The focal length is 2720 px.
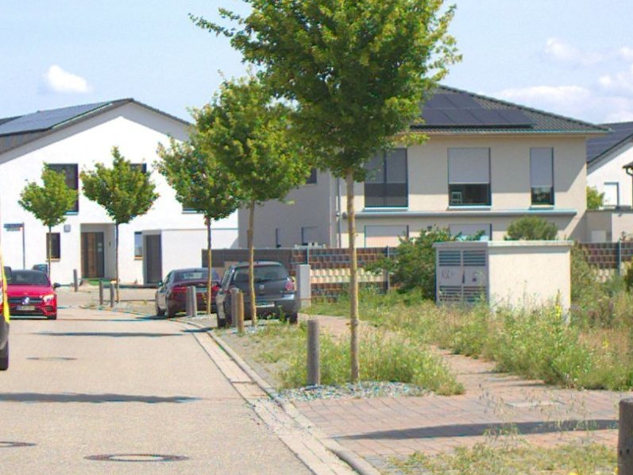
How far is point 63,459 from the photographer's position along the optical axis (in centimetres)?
2169

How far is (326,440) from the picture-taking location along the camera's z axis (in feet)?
80.5

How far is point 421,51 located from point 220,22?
242cm

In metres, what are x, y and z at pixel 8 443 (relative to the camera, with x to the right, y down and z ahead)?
(-2.71, 1.80, 23.79)

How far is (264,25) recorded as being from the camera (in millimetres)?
32241

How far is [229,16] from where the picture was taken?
32.0m

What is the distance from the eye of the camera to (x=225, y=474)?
2009 cm

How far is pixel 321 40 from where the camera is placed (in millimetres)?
31471

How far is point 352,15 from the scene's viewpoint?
3149 cm

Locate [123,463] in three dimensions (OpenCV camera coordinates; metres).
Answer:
(-1.52, 1.77, 21.36)

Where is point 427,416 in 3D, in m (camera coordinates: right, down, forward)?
(1.11, 1.79, 27.34)

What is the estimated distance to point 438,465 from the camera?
20447 mm

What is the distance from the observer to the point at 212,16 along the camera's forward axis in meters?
31.9
